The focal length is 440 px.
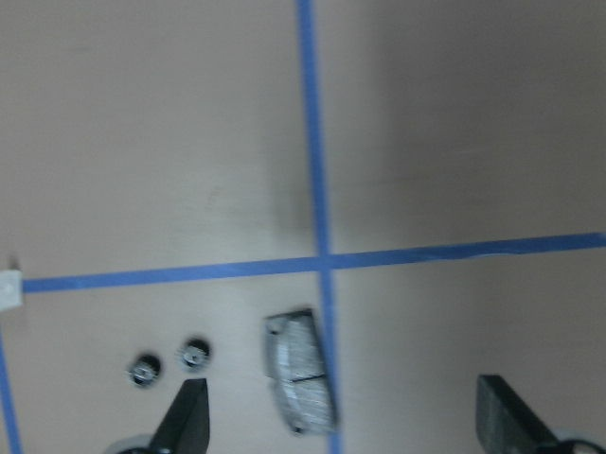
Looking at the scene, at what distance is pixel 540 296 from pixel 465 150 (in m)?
0.107

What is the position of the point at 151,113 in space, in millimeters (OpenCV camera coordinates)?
(-99, -74, 284)

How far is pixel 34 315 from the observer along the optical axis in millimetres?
311

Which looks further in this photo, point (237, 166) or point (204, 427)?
point (237, 166)

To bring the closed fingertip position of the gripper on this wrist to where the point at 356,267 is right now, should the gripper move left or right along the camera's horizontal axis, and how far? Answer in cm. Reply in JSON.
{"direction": "right", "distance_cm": 2.1}

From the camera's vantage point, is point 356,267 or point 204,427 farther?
point 356,267

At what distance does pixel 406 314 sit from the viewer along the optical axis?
0.293m

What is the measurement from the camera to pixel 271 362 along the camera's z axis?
0.301m

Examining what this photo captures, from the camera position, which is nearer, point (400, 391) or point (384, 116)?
point (384, 116)

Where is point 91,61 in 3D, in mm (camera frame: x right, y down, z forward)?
(-137, -107, 281)

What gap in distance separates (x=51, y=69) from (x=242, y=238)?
16.5 centimetres

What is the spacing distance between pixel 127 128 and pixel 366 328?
0.678 ft

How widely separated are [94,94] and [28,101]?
0.045 m

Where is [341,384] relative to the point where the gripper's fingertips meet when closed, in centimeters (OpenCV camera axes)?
(1.2, 5.0, 14.4)

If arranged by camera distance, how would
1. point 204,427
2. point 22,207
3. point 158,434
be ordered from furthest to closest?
point 22,207
point 204,427
point 158,434

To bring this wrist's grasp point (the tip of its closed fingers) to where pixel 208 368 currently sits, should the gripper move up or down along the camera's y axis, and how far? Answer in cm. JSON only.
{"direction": "down", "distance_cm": 4.1}

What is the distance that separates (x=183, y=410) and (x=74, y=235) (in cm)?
22.1

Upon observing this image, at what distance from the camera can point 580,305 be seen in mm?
284

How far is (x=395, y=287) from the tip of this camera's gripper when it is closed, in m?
0.140

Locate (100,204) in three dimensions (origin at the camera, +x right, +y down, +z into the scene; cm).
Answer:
(-13.8, -1.6, 29.6)

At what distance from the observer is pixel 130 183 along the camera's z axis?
11.51 inches

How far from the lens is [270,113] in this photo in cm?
27.9

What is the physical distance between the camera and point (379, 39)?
10.52 inches

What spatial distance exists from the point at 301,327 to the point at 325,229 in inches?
2.62

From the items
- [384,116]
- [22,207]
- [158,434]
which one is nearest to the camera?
[158,434]

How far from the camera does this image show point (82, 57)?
28.1 cm

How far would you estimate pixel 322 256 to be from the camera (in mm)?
291
